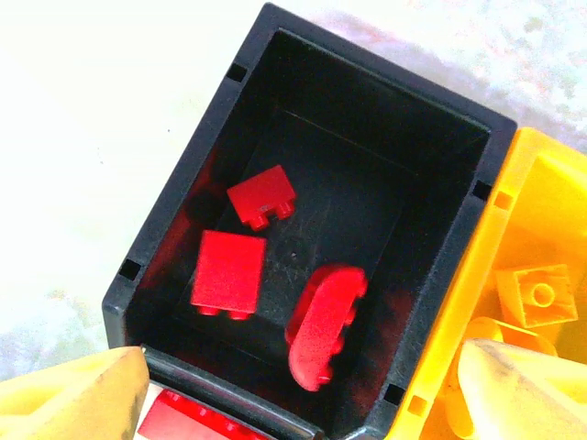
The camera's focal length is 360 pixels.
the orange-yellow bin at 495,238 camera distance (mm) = 145
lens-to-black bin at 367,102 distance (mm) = 172
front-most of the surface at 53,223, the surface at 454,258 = surface at 454,258
